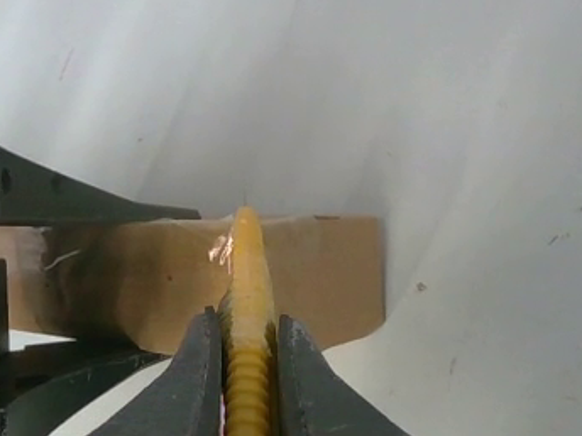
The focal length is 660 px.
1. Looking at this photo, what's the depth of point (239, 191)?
367 millimetres
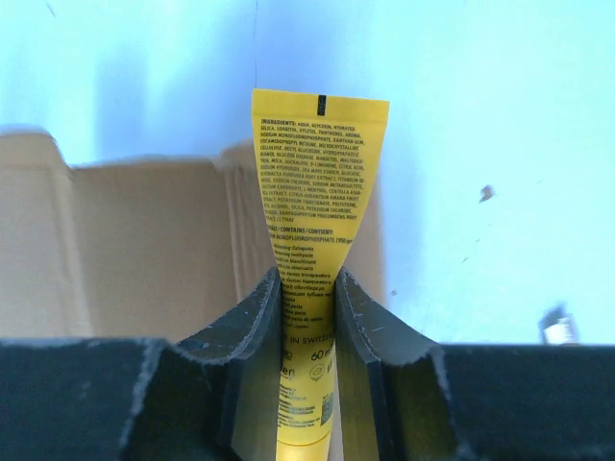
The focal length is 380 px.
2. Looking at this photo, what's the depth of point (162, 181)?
309 millimetres
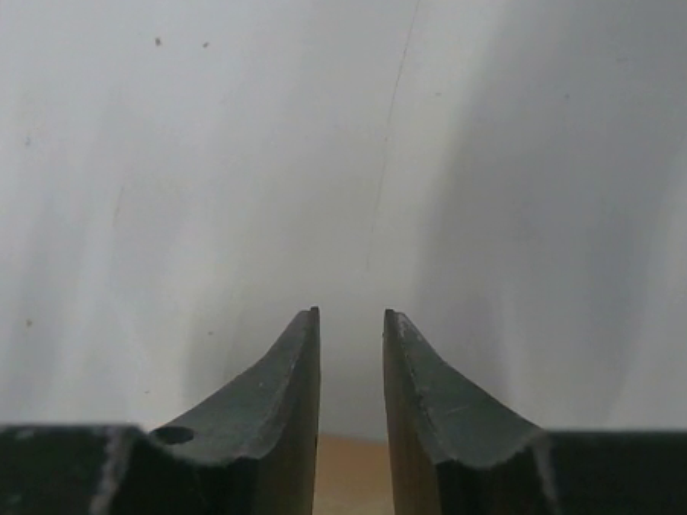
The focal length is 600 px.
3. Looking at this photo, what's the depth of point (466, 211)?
256 millimetres
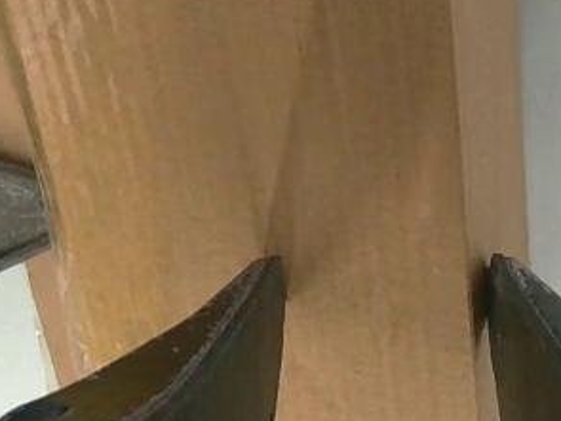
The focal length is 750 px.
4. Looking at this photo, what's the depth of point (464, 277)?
141 millimetres
